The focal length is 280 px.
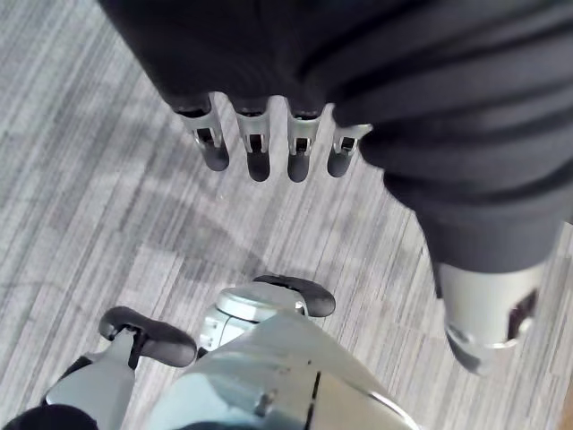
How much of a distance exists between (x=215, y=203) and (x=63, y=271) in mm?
309

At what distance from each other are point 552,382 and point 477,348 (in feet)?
3.340

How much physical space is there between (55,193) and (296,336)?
0.584 meters

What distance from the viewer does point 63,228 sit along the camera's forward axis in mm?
529

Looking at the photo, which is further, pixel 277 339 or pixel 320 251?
pixel 320 251

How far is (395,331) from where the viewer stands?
0.646m

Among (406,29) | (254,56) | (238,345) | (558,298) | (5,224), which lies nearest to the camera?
(406,29)

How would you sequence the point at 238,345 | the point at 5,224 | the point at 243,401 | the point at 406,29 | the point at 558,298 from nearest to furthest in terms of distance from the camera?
the point at 406,29, the point at 243,401, the point at 238,345, the point at 5,224, the point at 558,298

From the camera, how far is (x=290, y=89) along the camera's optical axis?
0.244ft

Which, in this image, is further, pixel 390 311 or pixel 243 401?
pixel 390 311

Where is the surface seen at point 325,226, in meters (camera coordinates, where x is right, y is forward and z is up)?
(0.069, 0.609, 0.011)

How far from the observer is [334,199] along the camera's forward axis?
613 mm

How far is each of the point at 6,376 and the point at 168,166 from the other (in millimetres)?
509

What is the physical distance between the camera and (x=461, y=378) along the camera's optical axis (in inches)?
27.16

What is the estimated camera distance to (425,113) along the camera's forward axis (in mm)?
54

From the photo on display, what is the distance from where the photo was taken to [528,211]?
53mm

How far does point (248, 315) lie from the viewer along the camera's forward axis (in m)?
0.266

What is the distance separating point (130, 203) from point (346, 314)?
0.495 meters

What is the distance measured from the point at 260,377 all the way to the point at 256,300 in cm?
16.4

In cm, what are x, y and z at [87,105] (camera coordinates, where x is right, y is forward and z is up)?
(-38.5, 52.6, 23.5)

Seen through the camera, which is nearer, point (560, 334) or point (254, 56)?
point (254, 56)

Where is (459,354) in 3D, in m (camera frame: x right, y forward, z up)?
(0.051, 0.088, -0.038)

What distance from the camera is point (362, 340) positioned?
2.061 feet
